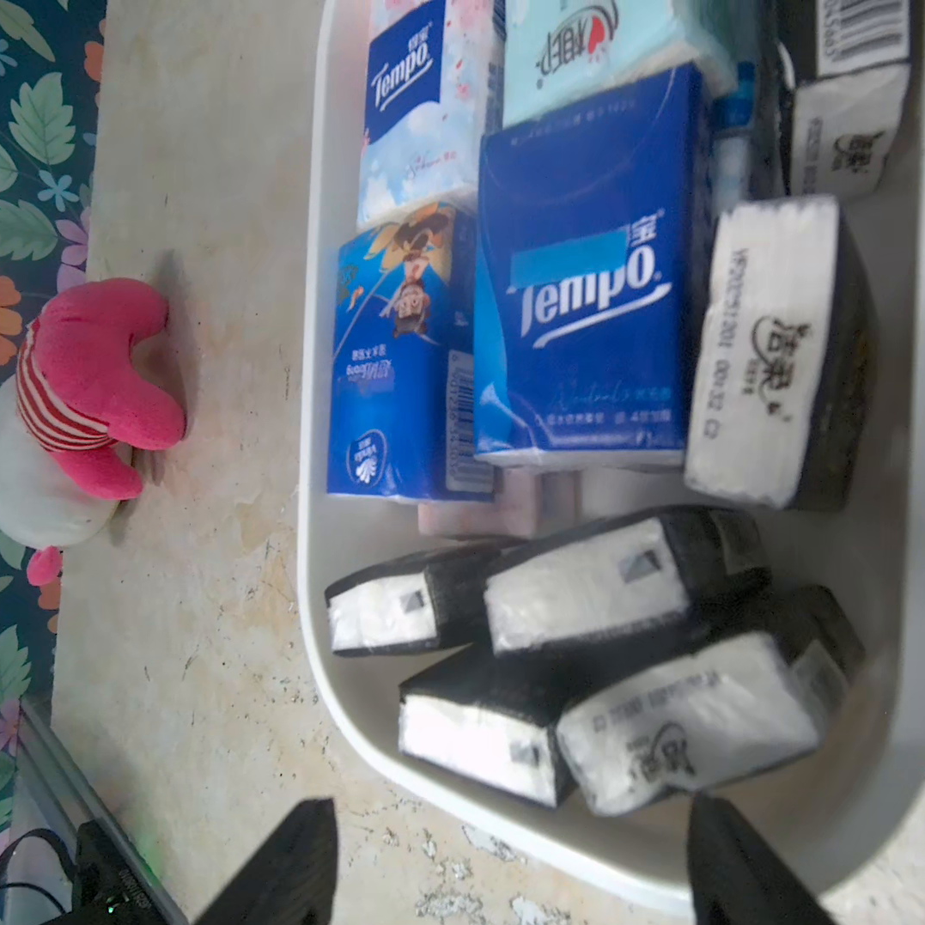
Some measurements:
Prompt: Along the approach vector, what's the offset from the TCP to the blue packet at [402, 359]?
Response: 9.0 cm forward.

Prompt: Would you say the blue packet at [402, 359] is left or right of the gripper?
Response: Should be left.

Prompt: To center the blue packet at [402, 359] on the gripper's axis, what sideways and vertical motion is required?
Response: Move the gripper 2.4 cm left and 5.2 cm up.

